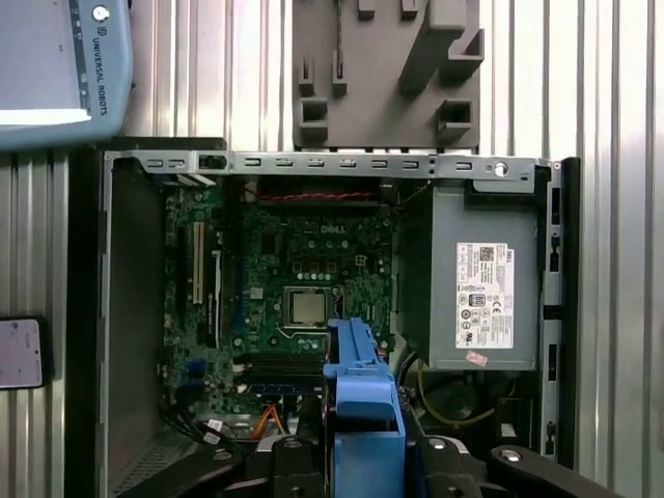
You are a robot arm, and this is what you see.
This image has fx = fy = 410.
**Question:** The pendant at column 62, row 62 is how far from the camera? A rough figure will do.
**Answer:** That's 42cm.

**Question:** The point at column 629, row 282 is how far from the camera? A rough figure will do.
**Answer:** That's 46cm.

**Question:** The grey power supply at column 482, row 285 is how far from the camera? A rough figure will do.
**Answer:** That's 30cm.

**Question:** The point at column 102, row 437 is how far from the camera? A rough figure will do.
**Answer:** That's 29cm.

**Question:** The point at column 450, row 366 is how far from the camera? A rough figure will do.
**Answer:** That's 30cm.

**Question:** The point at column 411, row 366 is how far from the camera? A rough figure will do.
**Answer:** That's 45cm.

